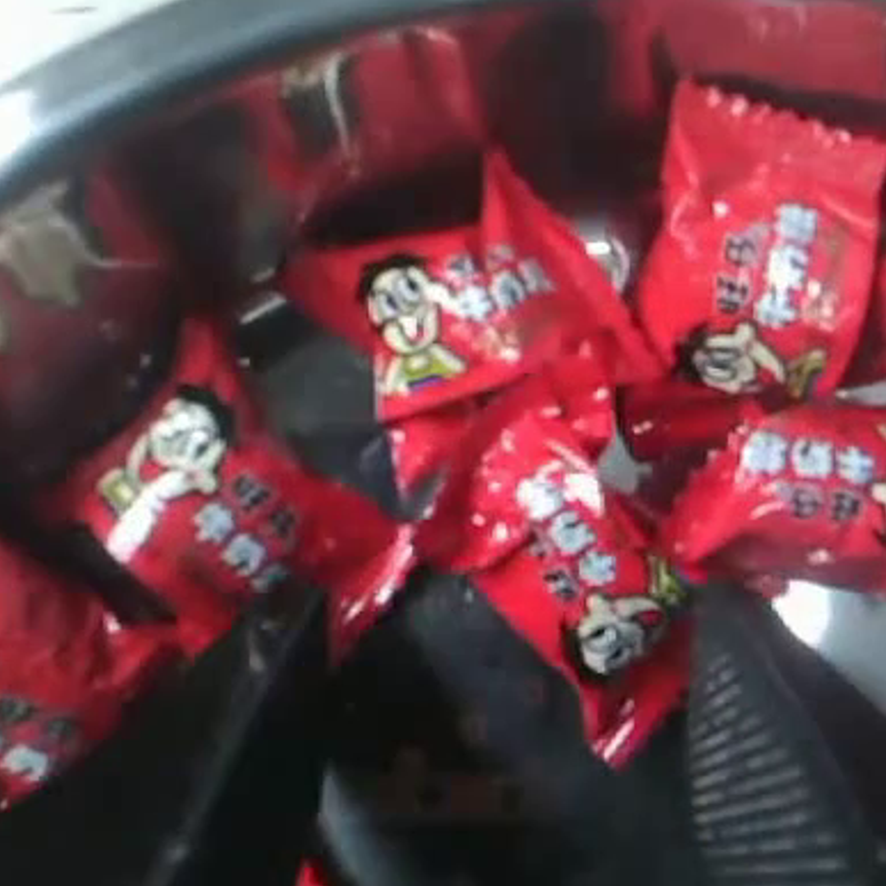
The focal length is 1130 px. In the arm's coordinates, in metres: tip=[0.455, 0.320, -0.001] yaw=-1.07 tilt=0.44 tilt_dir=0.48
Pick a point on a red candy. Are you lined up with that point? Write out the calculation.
Red candy: pixel (836, 495)
Going straight down, the gripper lands at: (513, 646)
Error right in the picture ~ 0.032 m
Error up in the picture ~ 0.018 m
Picture right, in the arm's axes = (cos(yaw), sin(yaw)) = (cos(-1.07), sin(-1.07)) = (0.480, -0.877)
Picture up, in the arm's axes = (-sin(yaw), cos(yaw)) = (0.877, 0.480)
Move = error right * picture right + error up * picture up = 0.032 * (0.480, -0.877) + 0.018 * (0.877, 0.480) = (0.031, -0.019) m
New position = tip + move = (0.455, 0.320) + (0.031, -0.019) = (0.486, 0.301) m
Length of the move = sqrt(0.031**2 + (-0.019)**2) = 0.036 m
Lined up (within 0.02 m)? 0.036 >= 0.02, so no
